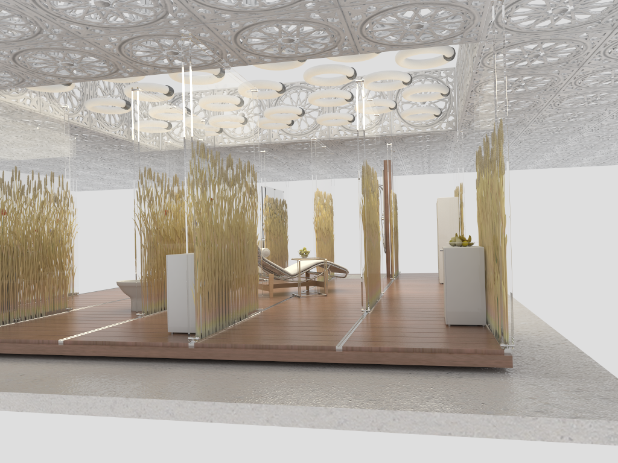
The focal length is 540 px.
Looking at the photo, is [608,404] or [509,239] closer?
[608,404]

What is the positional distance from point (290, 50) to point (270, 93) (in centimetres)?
232

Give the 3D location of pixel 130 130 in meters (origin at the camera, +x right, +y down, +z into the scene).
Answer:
(-3.47, -1.96, 10.39)

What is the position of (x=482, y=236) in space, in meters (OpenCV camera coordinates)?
(1.66, 0.04, 5.13)

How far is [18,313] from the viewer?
5865 millimetres

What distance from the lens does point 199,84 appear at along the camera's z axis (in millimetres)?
4663

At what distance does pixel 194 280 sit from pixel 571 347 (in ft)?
10.9

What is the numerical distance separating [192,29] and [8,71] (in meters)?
2.51

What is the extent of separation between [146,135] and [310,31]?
7.73 feet

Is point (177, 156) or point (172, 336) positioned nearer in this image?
point (172, 336)

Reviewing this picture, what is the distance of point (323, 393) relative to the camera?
3.51 m

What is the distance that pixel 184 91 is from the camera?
4540mm

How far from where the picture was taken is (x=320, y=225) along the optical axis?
9.65 metres

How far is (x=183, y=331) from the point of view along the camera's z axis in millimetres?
4887

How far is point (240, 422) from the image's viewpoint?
3342mm

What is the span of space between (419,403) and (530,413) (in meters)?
0.62

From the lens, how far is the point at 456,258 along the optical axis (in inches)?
195

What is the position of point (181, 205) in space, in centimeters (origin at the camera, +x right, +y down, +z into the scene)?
(-167, -34, 702)

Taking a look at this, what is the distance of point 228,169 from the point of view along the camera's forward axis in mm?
5281

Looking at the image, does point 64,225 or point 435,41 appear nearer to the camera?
point 435,41

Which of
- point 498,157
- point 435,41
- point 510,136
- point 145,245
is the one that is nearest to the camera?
point 498,157

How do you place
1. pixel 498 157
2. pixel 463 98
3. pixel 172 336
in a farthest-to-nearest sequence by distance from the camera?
1. pixel 463 98
2. pixel 172 336
3. pixel 498 157

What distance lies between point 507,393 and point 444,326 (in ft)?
5.13
